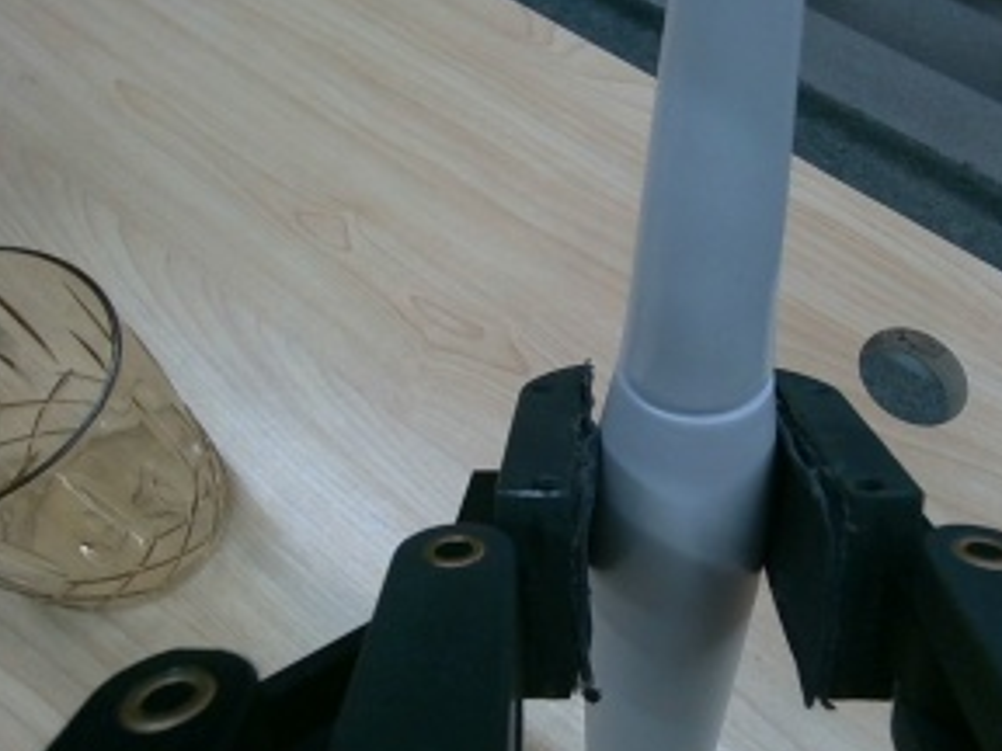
For a grab at the centre of this view, which way should the robot correct to get the tube, left or right?
Right
Would a line sliding down from the top of the photo reach the round grey plug before the tube?
No
From the camera's spot, on which side of the tube should I tell someone to look for the round grey plug, left or right?
Right
If depth is the z coordinate along the optical axis, pointing away from the lens, is the depth of the tube lower than that of the round grey plug?
Yes
Would turning the camera to the left make the round grey plug drift toward the edge of the frame?
Yes
